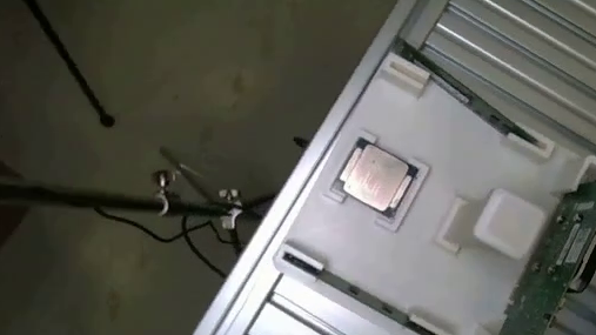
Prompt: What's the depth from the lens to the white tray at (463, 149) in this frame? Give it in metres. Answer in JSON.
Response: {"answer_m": 0.371}

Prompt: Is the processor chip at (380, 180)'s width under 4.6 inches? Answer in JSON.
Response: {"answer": true}

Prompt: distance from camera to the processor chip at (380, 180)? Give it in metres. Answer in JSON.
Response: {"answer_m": 0.356}

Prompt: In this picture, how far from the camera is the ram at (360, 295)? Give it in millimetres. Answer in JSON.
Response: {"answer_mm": 346}

